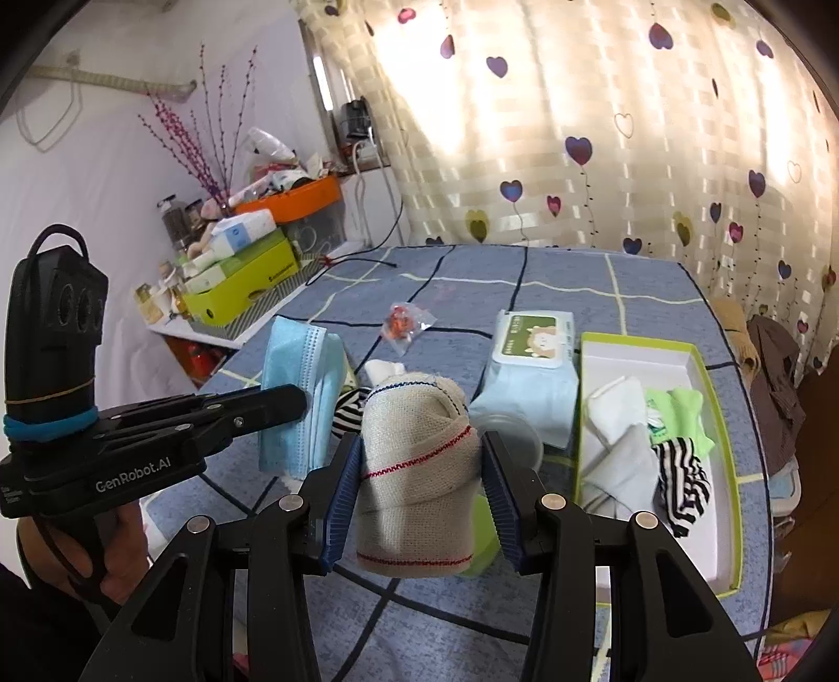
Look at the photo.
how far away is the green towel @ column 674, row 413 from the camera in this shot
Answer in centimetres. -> 24.2 cm
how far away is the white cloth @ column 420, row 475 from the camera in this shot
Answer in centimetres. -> 10.0 cm
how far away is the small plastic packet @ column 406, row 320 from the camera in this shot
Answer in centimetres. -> 43.6 cm
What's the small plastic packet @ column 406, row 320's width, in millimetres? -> 64 mm
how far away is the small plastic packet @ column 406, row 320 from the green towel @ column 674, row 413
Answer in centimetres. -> 34.8 cm
